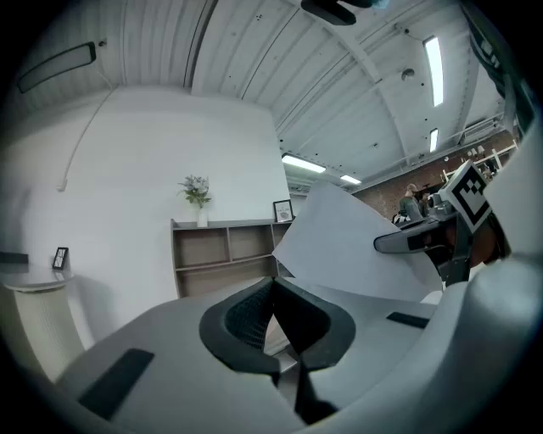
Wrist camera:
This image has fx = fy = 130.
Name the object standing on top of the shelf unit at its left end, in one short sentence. It is a white vase holding a leafy plant or flowers.
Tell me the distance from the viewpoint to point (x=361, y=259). Roughly 20.8 centimetres.
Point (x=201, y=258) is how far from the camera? Around 79.5 centimetres.
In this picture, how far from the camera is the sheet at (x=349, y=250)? Looks like 22.3 centimetres.
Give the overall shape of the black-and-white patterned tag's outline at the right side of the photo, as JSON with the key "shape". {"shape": "square"}
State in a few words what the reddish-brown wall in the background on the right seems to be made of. Brick
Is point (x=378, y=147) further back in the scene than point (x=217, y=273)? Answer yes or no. yes
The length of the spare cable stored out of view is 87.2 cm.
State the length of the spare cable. 87.2 cm
